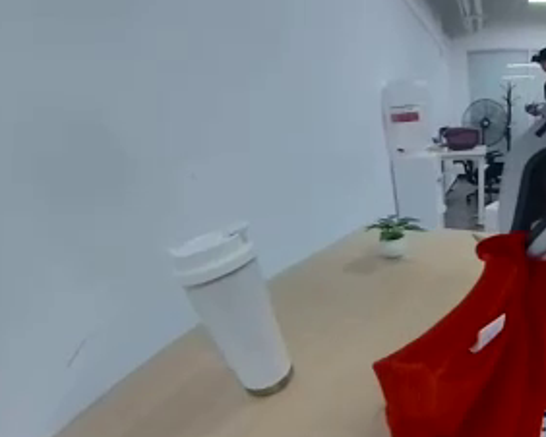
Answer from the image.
- range to pixel (219, 308) (centimetres): 29.9
- depth to pixel (438, 68) (centimetres): 332.9
- pixel (351, 186) depth value (centimetres): 141.0
- pixel (452, 236) distance to camera (centimetres): 61.3
- additional distance pixel (479, 118) beyond pixel (310, 211) (centimetres): 287.4
- viewer distance to pixel (256, 321) (centimetres): 31.2
